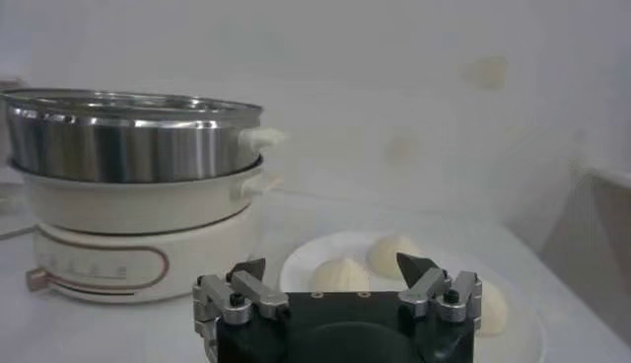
Can you tell how far the surface at 42,250 is from the camera?
[1] 20.0 cm
[2] 35.6 cm
=> [2] 35.6 cm
Distance from camera: which is greater, the surface at 66,84 or the surface at 584,191?
[1] the surface at 584,191
[2] the surface at 66,84
=> [2] the surface at 66,84
Tell me the distance from the camera to the surface at 59,32.
[1] 319.4 cm
[2] 647.0 cm
[3] 77.9 cm
[4] 157.7 cm
=> [3] 77.9 cm
If you stretched a string from the surface at 186,219 straight to the surface at 59,32, how long would it be?
[1] 49.7 cm
[2] 75.9 cm
=> [2] 75.9 cm
Are the camera and the surface at 186,219 less than 20 cm apart?
[1] No
[2] Yes
=> [1] No
What distance separates the surface at 25,334 from the camera?
[1] 32.3 cm
[2] 48.8 cm
[3] 73.7 cm
[4] 21.4 cm
=> [1] 32.3 cm
Does the gap between the lens and the surface at 142,263 exceed 18 cm?
[1] No
[2] Yes
=> [2] Yes
